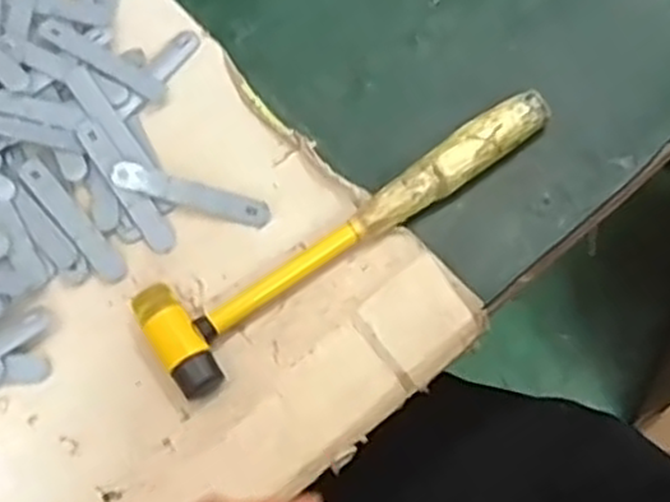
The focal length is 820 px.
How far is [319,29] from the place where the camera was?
0.54 metres

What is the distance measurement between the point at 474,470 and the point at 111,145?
35.3cm

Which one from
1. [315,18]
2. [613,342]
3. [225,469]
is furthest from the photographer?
[613,342]

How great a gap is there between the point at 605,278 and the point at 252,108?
879 mm

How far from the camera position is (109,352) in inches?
17.85

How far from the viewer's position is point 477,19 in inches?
21.27

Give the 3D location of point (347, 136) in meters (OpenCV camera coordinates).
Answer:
(0.008, -0.070, 0.505)

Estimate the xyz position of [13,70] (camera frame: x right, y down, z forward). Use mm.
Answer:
(-197, -111, 506)

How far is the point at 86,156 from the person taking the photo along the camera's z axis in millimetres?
492

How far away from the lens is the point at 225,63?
0.53 meters

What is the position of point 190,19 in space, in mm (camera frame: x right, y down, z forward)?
(-95, -153, 544)

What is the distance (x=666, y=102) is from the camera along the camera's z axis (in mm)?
508

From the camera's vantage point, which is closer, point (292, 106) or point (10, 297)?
point (10, 297)

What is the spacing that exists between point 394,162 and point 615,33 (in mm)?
170

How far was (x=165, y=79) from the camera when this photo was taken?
0.52 metres

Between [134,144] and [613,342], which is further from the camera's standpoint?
[613,342]

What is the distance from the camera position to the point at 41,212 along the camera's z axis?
18.89 inches

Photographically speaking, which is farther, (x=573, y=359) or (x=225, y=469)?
(x=573, y=359)

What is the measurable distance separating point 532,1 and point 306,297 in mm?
255

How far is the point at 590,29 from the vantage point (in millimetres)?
527

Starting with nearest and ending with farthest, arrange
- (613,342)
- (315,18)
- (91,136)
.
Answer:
1. (91,136)
2. (315,18)
3. (613,342)

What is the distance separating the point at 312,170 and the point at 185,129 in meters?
0.09

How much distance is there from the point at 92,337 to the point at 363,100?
217mm
